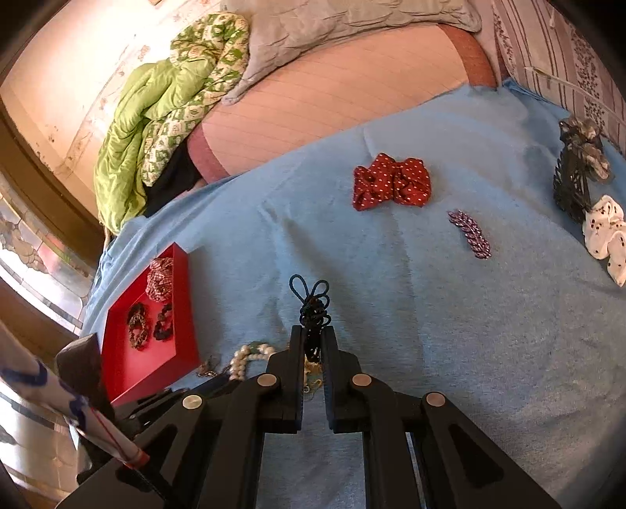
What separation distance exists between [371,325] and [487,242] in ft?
0.406

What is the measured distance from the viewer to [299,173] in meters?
0.384

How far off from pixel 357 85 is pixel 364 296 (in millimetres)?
444

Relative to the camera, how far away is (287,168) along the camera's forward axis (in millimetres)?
417

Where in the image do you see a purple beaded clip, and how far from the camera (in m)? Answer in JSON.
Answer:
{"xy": [470, 233], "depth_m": 0.178}

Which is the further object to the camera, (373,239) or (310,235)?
(310,235)

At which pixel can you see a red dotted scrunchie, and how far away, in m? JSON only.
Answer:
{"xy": [391, 184], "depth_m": 0.225}

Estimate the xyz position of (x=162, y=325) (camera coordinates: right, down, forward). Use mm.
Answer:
(-220, 84, 308)

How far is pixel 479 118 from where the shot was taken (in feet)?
0.850

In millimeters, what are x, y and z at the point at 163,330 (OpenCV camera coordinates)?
(-214, 89, 300)

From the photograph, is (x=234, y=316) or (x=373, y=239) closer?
(x=373, y=239)

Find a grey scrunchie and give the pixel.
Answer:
(587, 137)

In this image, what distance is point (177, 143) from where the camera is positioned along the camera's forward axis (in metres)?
0.508

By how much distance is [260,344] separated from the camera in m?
0.222

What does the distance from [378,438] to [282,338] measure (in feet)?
0.564

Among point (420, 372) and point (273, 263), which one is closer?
point (420, 372)

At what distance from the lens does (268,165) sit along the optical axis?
472mm

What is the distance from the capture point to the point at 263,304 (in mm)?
251

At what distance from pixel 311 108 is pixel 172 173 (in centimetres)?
44.4

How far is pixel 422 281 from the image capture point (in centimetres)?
18.5

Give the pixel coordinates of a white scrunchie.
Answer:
(605, 235)
